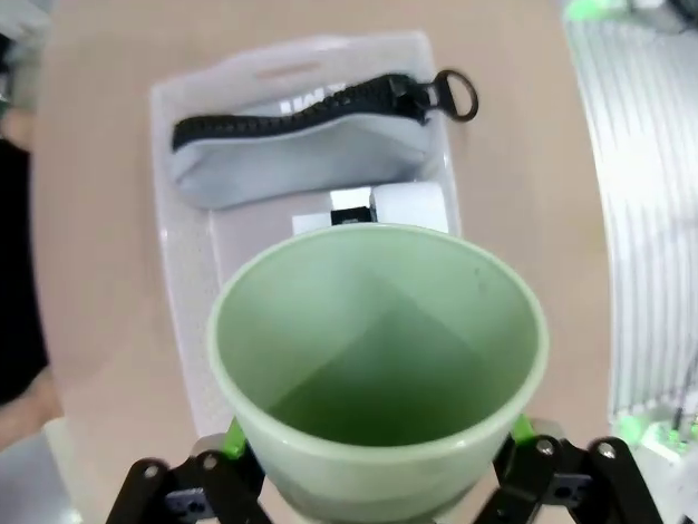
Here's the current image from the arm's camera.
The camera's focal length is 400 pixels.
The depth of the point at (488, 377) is 12.3 cm.
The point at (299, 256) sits 12.9 cm from the camera.
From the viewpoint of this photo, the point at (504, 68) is 33.7 cm away.
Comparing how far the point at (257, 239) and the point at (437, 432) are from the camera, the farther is the point at (257, 239).
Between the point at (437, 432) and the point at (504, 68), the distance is 33.3 cm.
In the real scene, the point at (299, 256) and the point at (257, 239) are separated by 23.4 cm, point to point.
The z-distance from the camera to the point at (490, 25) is 33.6 cm.
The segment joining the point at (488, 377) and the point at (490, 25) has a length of 35.8 cm.
